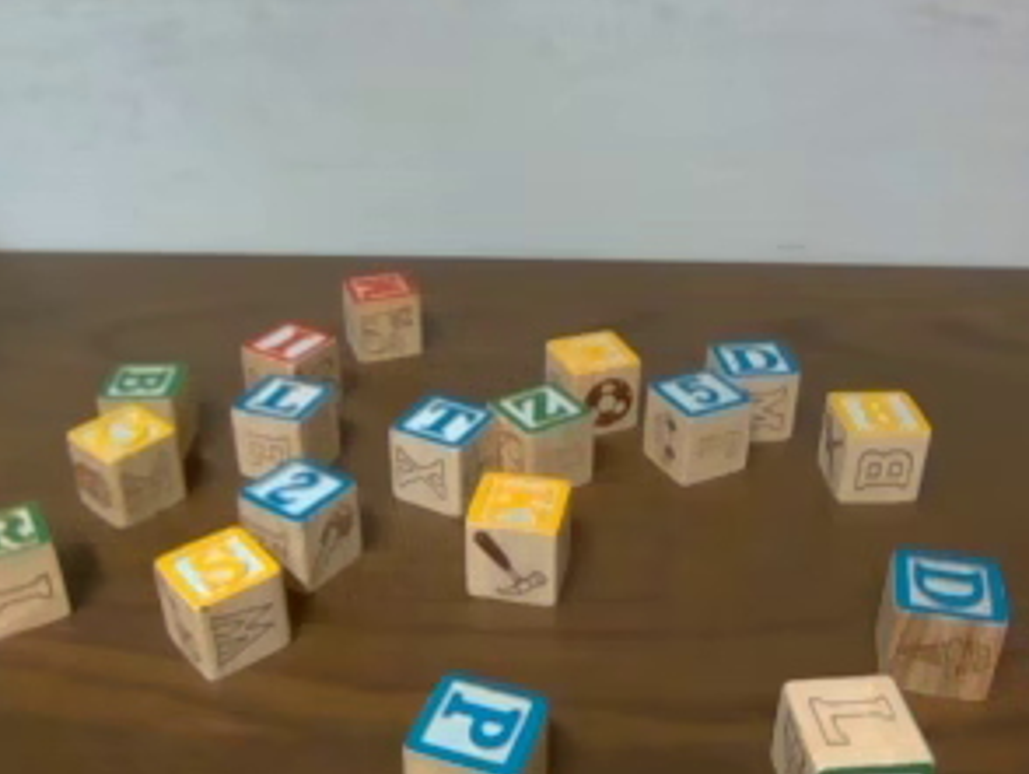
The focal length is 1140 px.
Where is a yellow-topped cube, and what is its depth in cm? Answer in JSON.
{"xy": [519, 513], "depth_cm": 36.8}
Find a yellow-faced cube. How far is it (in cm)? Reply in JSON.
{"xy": [225, 600], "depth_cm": 33.7}
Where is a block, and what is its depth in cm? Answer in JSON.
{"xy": [474, 754], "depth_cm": 28.2}
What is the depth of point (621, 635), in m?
0.363
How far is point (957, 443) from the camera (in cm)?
45.6
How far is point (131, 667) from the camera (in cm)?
35.7
